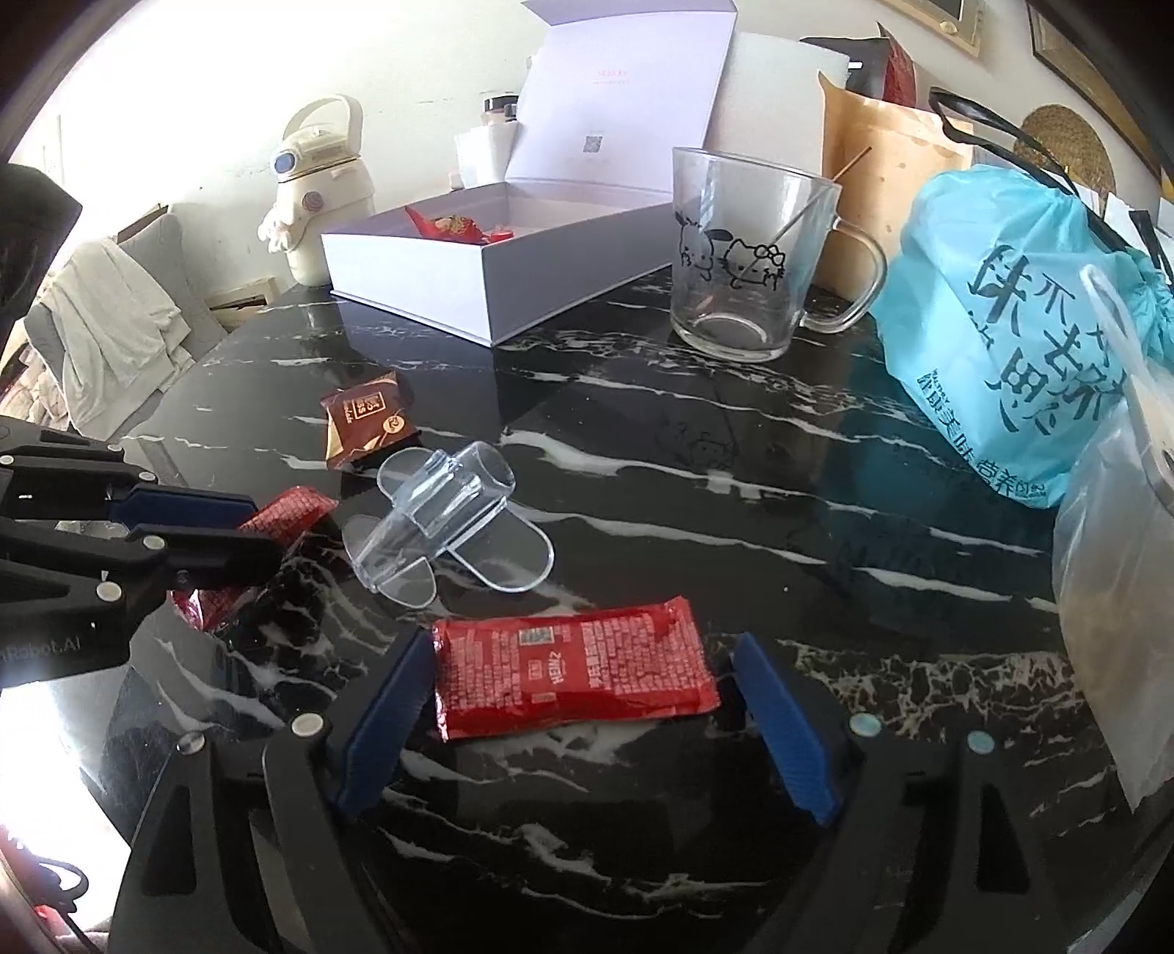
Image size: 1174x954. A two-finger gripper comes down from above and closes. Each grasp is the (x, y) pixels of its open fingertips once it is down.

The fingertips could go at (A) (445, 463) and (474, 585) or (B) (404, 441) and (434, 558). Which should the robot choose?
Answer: A

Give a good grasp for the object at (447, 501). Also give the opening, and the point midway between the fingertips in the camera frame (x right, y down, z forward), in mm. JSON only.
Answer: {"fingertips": [[404, 636], [452, 446]], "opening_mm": 80, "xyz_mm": [-51, 6, 143]}

